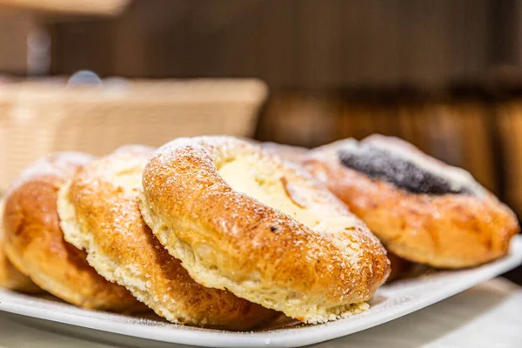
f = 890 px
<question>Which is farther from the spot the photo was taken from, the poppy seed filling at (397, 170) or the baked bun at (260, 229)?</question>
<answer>the poppy seed filling</answer>
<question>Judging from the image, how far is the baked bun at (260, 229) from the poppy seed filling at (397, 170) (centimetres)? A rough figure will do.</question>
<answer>14 centimetres</answer>
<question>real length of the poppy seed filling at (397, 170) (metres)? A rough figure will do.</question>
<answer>0.07 metres</answer>
